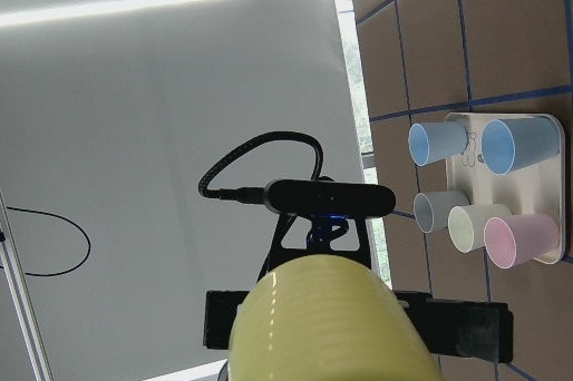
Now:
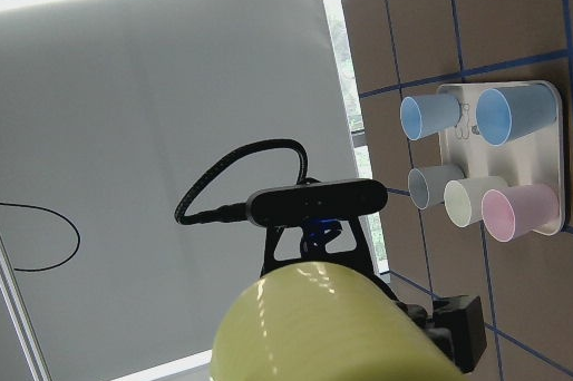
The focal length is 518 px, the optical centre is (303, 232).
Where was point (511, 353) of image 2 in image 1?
[509, 379]
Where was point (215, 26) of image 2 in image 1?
[232, 45]
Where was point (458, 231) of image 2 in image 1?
[461, 256]
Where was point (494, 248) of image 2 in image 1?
[495, 275]
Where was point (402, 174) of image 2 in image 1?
[409, 198]
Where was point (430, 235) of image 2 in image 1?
[434, 259]
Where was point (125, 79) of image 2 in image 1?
[142, 93]
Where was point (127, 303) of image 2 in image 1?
[132, 312]
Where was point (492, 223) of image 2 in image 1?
[493, 250]
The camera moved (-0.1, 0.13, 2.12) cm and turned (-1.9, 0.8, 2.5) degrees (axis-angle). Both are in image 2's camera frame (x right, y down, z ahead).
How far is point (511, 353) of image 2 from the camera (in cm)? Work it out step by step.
Same point in image 1: (509, 379)
Lens distortion: small
With the camera's turn undone = (509, 379) rotated by (1.9, -0.8, -2.5) degrees = (505, 351)
Disparity in x = 505 − 511 = -6 px, too small to triangulate
Depth by eye ≈ 95.1 cm
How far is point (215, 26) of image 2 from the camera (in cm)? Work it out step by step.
Same point in image 1: (232, 45)
Lens distortion: small
With the camera's turn undone = (232, 45) rotated by (1.9, -0.8, -2.5) degrees = (215, 28)
Disparity in y = 28 − 26 = 2 px, too small to triangulate
Depth by eye ≈ 221.1 cm
